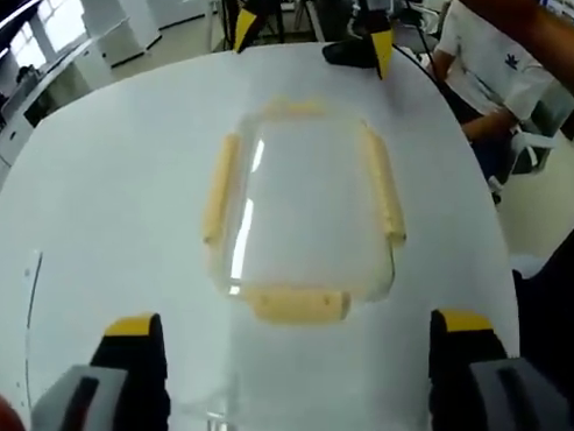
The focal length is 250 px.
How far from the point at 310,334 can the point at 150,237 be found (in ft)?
0.56

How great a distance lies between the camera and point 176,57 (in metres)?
2.23

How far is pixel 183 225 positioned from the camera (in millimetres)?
214

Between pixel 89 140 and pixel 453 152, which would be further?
pixel 89 140

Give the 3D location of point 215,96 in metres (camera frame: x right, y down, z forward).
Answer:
(-0.104, -0.170, 0.313)

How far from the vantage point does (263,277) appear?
18.3 cm

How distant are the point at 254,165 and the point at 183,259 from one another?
0.366ft

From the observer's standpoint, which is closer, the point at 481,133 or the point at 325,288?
the point at 325,288

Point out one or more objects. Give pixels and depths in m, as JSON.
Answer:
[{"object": "white counter", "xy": [91, 216], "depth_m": 0.237}, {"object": "box", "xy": [306, 221], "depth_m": 0.201}]

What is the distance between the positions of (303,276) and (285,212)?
0.06 metres

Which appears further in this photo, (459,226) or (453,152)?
(453,152)

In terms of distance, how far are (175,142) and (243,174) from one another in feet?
0.38

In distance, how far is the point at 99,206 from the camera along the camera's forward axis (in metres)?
0.24

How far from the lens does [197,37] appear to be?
2.49m

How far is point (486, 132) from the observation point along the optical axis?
48.8cm

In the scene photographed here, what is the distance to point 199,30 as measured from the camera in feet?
8.78

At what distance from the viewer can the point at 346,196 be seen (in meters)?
0.21

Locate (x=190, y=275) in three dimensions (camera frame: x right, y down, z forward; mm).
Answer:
(-81, 51, 190)
